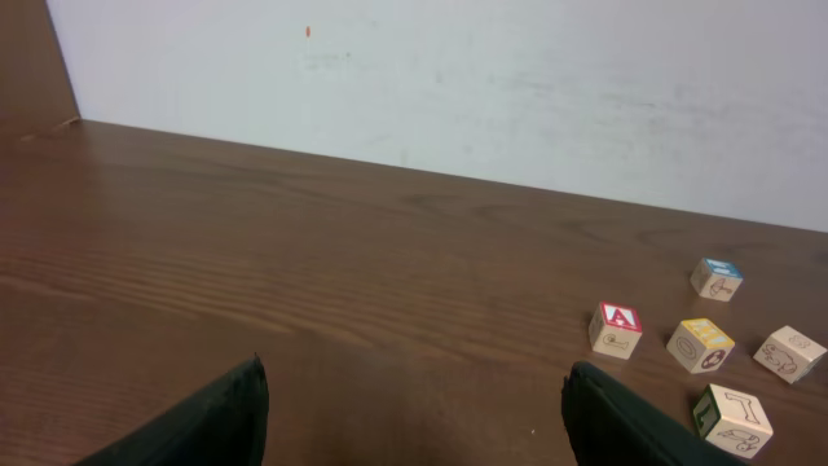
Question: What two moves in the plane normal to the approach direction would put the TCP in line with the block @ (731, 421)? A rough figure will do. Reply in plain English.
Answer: Aiming the tool tip at the block @ (731, 421) without moving forward requires 20 cm to the right and 15 cm down.

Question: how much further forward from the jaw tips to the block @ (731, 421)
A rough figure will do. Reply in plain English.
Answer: The axial distance from the jaws to the block @ (731, 421) is 11 cm.

